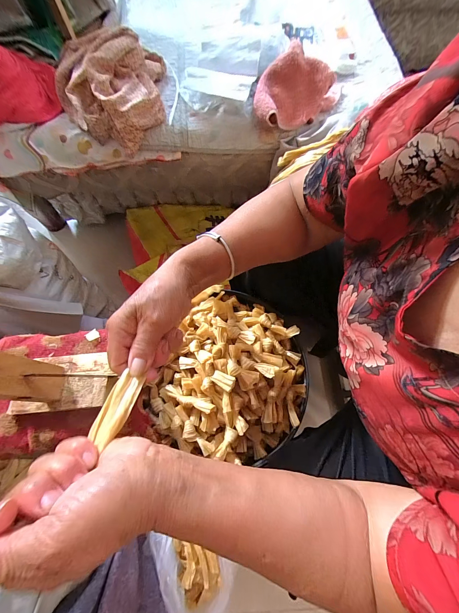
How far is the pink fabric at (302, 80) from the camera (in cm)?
52.6
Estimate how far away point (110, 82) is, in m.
0.486
